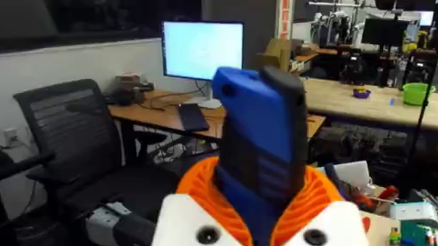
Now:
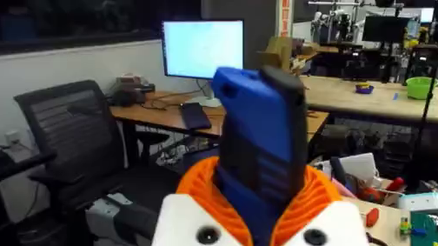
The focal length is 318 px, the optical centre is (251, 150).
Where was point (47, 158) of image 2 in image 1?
[45, 158]
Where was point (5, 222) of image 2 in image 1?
[3, 221]
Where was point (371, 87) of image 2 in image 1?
[368, 91]
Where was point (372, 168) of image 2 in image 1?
[365, 175]
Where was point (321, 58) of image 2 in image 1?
[320, 59]
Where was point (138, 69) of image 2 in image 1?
[137, 68]
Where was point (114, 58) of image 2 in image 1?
[113, 56]
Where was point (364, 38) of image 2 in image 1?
[363, 41]
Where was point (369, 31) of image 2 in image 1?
[368, 34]
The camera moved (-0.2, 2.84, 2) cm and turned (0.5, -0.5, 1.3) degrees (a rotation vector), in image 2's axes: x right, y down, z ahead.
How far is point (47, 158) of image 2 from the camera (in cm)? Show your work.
In image 1: (45, 158)
Lens distortion: small
Corrected for the turn = (45, 158) rotated by (-0.5, 0.5, -1.3) degrees = (49, 165)
Shift in y = 165 - 158 = 7 px, too small to triangulate
Estimated depth ~ 113.9 cm
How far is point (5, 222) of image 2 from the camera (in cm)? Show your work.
In image 1: (3, 221)
Lens distortion: small
Corrected for the turn = (3, 221) rotated by (-0.5, 0.5, -1.3) degrees = (9, 229)
Shift in y = 229 - 222 = 7 px, too small to triangulate
Estimated depth ~ 108.8 cm
